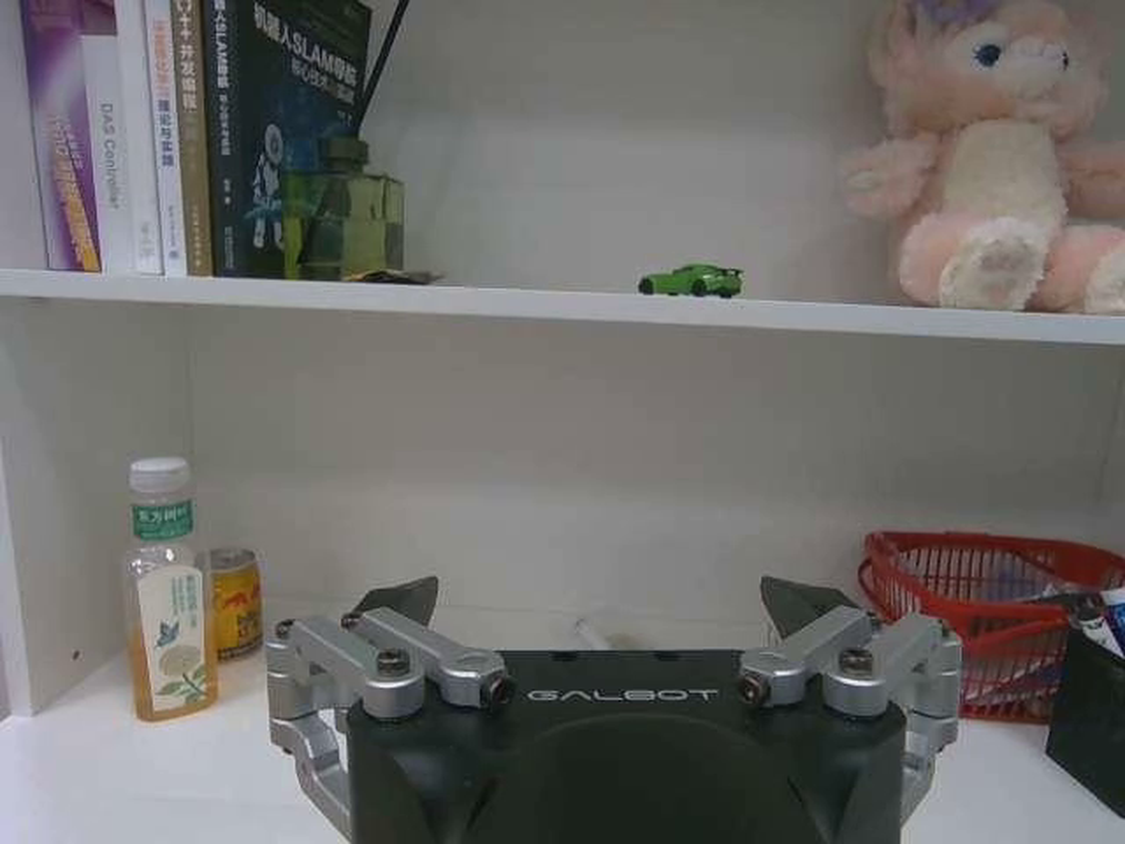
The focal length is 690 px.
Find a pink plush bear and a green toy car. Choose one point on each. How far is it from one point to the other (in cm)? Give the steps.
Pink plush bear: pixel (992, 159), depth ≈ 53.8 cm
Green toy car: pixel (691, 278), depth ≈ 50.8 cm
Offset in the image plane ≈ 26.2 cm
Depth offset = 53.8 − 50.8 = 3.0 cm
Total distance = √(offset in the image plane² + depth offset²) = √(26.2² + 3.0²) = 26.4 cm
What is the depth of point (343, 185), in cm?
56.5
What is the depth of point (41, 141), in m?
0.515
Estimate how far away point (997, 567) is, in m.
0.723
